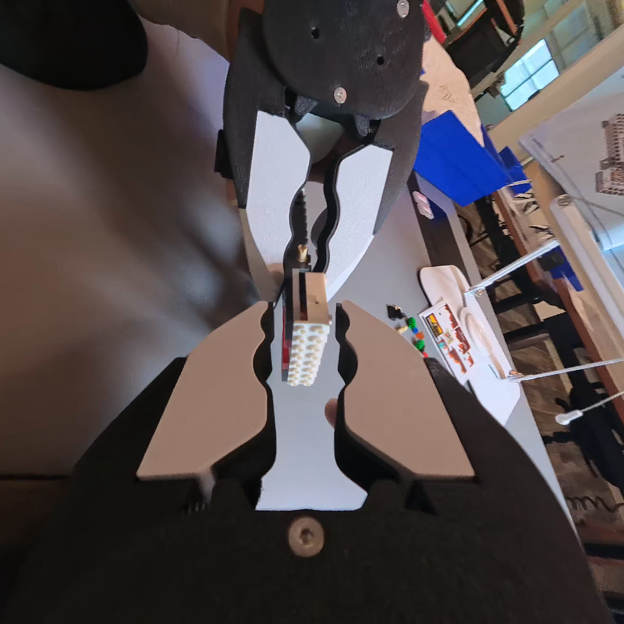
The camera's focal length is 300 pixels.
Query: Tell me how far into the scene pixel 590,547 sits, measured from the camera. Measure in metres. Return JSON.
Result: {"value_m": 1.34}
Query: What's the camera-distance offset of pixel 491,231 beyond pixel 76,162? Measure in metres. Return JSON.
Result: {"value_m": 1.60}
Query: What's the straight distance from pixel 590,547 over to pixel 76,162? Measure in metres. Return JSON.
Result: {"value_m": 2.14}
